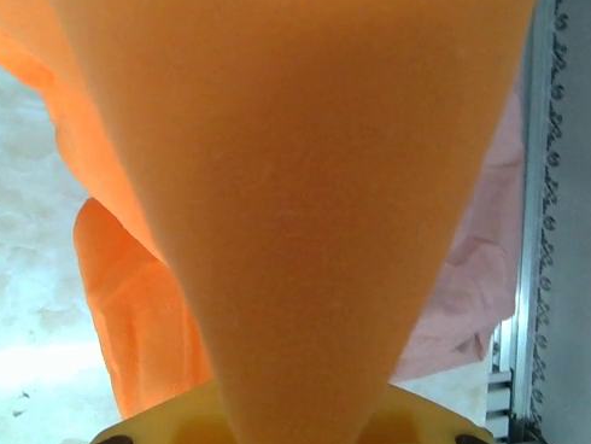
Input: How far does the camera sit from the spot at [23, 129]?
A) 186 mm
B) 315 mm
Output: B) 315 mm
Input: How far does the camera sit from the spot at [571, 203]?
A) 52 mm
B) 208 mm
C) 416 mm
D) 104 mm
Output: C) 416 mm
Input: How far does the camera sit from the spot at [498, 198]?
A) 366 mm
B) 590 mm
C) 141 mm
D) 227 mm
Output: A) 366 mm
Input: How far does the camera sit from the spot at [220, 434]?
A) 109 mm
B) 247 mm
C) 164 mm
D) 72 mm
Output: D) 72 mm
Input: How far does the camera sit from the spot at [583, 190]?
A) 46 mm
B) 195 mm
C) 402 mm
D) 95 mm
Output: C) 402 mm
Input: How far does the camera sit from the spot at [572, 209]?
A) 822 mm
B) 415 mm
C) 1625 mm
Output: B) 415 mm
